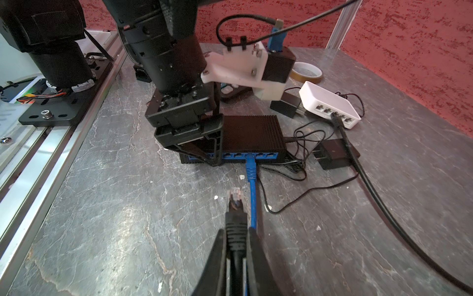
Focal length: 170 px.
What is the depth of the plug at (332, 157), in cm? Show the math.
Physical size ≈ 4.1 cm
Endpoints: (324, 140), (337, 167)
Apparent size = √((337 - 324)² + (167 - 140)²) = 30 px
Distance = focal length × physical size / apparent size = 170 × 4.1 / 30 = 23.2 cm
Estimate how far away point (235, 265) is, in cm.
7.8
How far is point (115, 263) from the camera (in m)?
0.151
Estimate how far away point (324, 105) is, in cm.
28.7
